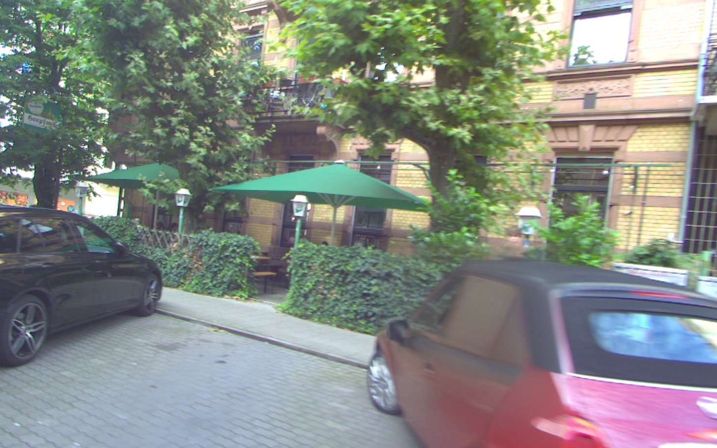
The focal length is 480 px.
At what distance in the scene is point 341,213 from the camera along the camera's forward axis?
12995mm

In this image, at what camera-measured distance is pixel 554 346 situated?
7.43 feet

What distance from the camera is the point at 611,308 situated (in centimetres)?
235

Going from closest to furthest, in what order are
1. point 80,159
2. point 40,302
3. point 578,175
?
1. point 40,302
2. point 578,175
3. point 80,159

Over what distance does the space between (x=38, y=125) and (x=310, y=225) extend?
8234mm

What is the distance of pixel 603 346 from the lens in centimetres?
219

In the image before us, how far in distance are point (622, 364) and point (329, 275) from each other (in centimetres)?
651

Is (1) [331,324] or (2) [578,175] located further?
(2) [578,175]

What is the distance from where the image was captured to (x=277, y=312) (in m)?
8.46

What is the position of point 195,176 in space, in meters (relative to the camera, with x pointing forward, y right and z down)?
(10.68, -3.68, -1.03)

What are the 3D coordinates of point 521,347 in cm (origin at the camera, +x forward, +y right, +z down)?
(233, 76, 56)

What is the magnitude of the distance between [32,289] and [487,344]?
4.03 metres

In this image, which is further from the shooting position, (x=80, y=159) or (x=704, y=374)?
(x=80, y=159)

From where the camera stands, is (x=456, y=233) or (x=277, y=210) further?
(x=277, y=210)

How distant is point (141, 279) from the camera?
662cm

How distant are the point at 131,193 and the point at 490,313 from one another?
1697 cm

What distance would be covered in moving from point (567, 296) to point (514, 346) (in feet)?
1.15

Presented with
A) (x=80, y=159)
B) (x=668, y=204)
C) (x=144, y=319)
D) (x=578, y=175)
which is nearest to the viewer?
(x=144, y=319)

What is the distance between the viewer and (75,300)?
276 inches

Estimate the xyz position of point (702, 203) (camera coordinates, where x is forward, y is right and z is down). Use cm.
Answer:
(934, 616, -33)

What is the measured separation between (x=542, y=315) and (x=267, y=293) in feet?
29.2

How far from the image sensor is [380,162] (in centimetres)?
1144

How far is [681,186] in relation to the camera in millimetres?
9678
